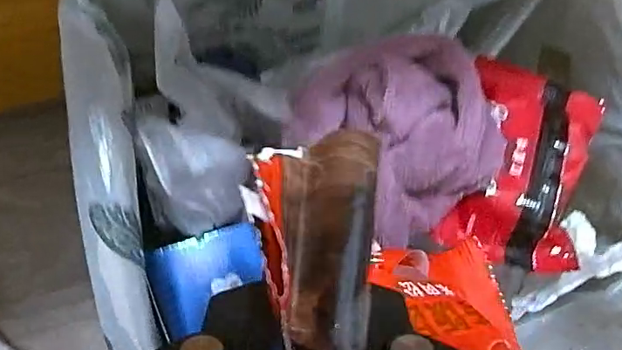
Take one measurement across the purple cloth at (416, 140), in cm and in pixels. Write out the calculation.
Physical size ≈ 7.4 cm
Edges: (339, 55), (466, 194)
Size in the image = √((466 - 339)² + (194 - 55)²) = 188 px
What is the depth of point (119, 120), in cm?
17.8
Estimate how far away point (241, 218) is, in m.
0.21
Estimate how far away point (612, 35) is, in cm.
23.8
